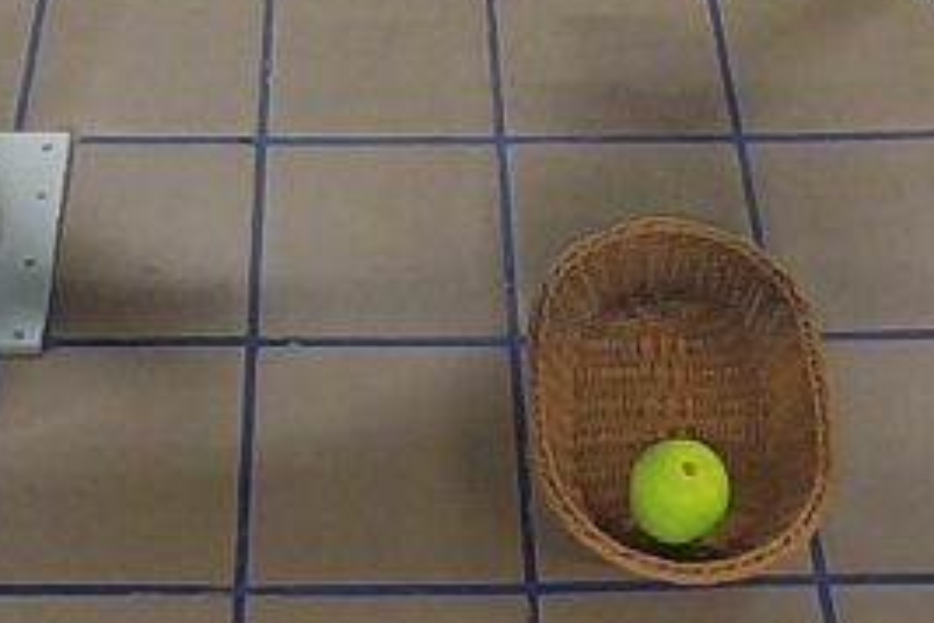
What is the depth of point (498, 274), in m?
1.218
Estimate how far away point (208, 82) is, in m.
1.341
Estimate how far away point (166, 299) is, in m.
1.208
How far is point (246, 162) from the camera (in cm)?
128.4
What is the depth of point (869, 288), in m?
1.203
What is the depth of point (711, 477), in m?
1.014
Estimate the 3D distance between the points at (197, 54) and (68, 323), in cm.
35.0
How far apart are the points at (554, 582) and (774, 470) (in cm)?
21.1
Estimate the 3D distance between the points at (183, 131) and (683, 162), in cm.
50.2
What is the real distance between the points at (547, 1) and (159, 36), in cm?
42.4
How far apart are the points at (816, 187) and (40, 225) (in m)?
0.754
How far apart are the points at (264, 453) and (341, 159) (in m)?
0.338
